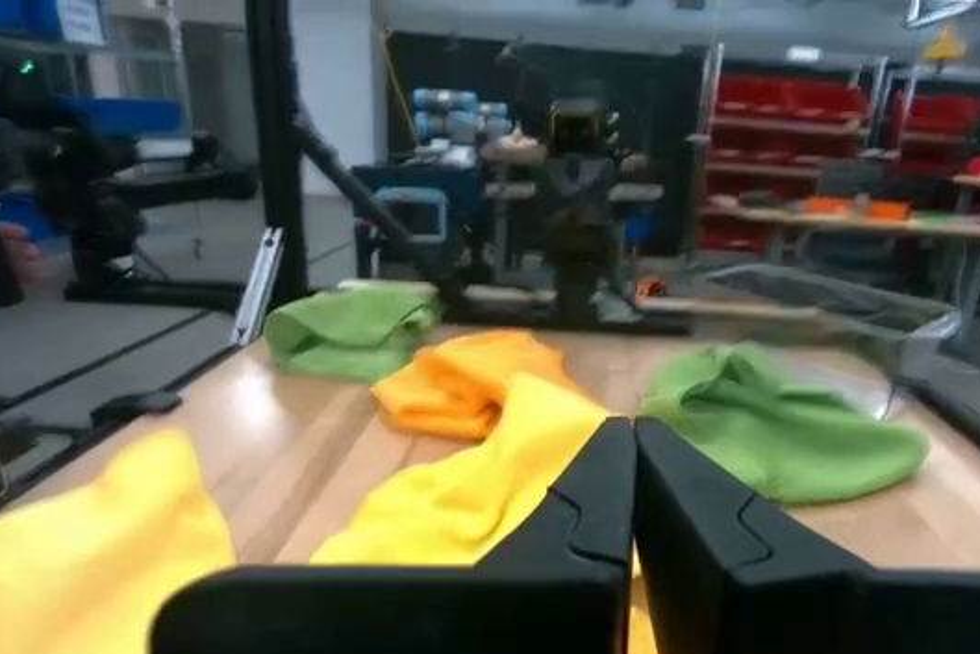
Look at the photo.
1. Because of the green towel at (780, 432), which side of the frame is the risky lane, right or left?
right
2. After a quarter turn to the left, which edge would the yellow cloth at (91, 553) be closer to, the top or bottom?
bottom
